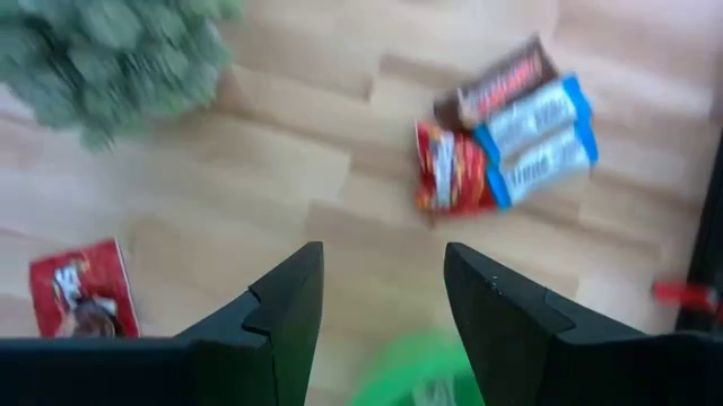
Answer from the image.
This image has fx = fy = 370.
To center the green bucket at [420, 365] on the tool axis, the gripper moves 3.4 cm to the right and 15.3 cm down.
